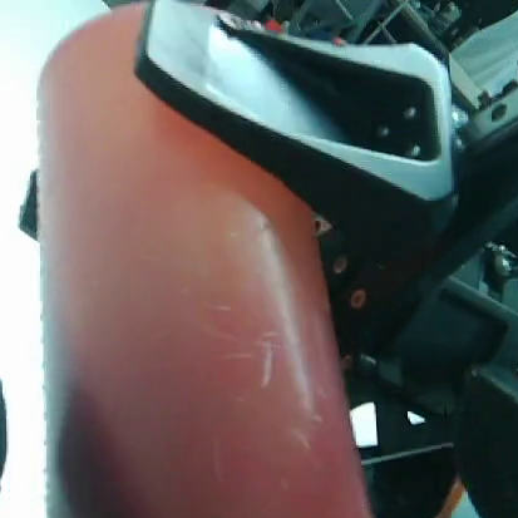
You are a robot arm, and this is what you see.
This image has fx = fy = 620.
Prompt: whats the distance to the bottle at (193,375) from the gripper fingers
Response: About 23mm straight-line.

